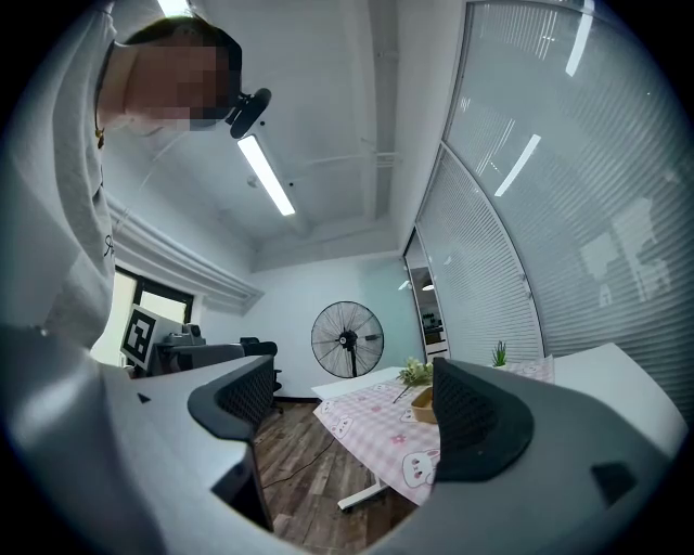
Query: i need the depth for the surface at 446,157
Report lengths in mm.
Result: about 1049 mm
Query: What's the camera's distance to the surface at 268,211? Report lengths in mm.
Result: about 2742 mm
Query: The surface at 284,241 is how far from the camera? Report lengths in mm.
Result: about 3393 mm
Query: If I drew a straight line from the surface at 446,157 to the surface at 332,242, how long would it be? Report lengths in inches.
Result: about 96.5 in
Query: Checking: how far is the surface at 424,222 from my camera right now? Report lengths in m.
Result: about 1.771 m
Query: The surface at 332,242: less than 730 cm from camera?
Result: yes
